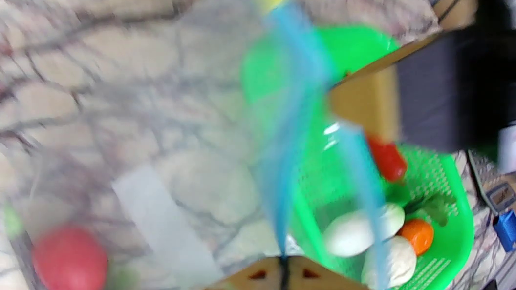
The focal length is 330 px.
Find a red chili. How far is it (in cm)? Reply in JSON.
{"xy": [392, 165], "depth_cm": 44.6}
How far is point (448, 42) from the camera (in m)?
0.126
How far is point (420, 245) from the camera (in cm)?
40.1
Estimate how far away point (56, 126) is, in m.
0.296
